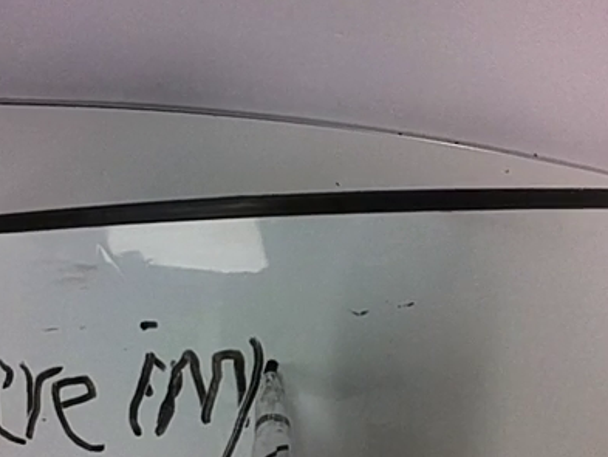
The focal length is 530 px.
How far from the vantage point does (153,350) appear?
0.15 metres

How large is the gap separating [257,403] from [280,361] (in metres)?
0.01

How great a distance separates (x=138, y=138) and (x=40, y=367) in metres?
0.46

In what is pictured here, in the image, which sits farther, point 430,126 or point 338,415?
point 430,126

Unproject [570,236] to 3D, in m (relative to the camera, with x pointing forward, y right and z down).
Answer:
(0.142, 0.077, 0.001)

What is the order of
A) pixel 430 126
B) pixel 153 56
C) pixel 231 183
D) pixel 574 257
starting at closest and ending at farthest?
pixel 574 257, pixel 231 183, pixel 430 126, pixel 153 56

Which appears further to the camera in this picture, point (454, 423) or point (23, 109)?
point (23, 109)

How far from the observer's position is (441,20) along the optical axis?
505mm

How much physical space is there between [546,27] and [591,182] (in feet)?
0.53

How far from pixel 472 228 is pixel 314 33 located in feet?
1.53

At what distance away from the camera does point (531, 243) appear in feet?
0.47

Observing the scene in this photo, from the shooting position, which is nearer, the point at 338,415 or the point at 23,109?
the point at 338,415

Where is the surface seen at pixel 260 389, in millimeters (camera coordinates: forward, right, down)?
(145, -12, 45)

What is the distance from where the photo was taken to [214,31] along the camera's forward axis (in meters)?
0.59

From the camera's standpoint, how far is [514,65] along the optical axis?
510 millimetres

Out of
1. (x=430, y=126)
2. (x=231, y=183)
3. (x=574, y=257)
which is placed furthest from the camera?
(x=430, y=126)

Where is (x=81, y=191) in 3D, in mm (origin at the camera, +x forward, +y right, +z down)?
(499, -221, -40)

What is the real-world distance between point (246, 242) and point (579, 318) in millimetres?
101

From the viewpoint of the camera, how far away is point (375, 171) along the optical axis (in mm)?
504

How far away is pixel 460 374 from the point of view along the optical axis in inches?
5.83

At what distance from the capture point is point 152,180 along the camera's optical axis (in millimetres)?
506

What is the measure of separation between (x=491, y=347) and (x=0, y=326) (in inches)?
5.90

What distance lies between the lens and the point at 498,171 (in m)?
0.50
